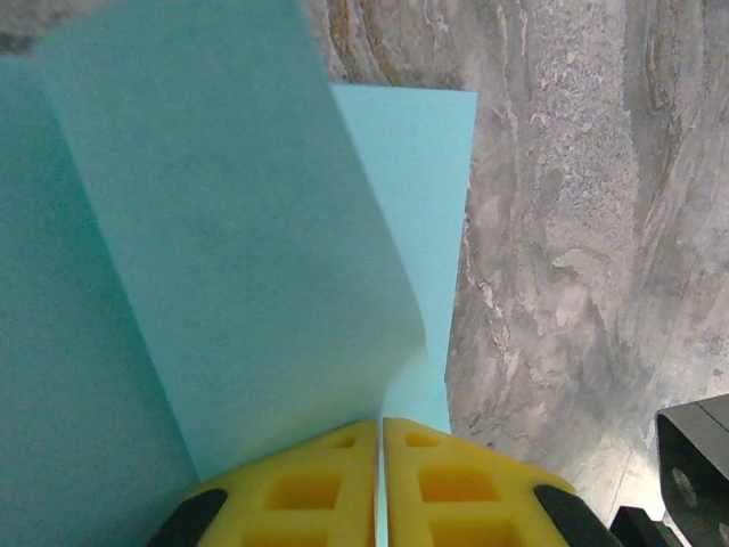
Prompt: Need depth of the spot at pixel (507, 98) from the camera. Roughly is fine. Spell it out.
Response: Ninety-seven millimetres.

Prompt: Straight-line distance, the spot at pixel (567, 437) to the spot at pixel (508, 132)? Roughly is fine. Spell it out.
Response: One hundred forty-three millimetres.

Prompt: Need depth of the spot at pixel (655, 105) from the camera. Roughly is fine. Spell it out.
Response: One hundred sixty millimetres.

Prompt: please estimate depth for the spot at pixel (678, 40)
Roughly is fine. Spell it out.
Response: One hundred fifty-nine millimetres.

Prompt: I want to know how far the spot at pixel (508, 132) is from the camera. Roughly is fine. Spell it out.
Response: One hundred millimetres.

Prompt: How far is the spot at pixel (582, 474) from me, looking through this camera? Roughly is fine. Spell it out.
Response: Two hundred nineteen millimetres.

